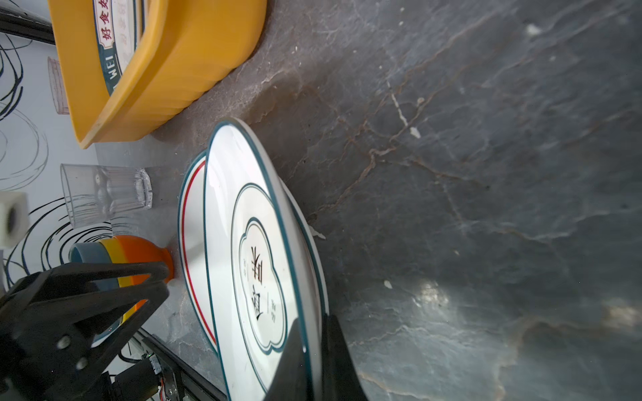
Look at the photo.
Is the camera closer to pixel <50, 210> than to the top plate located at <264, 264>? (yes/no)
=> no
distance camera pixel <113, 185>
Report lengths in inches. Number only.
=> 12.6
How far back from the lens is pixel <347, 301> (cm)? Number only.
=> 14.6
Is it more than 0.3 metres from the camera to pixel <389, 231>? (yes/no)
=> no
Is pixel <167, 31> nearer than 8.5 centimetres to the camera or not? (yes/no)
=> no
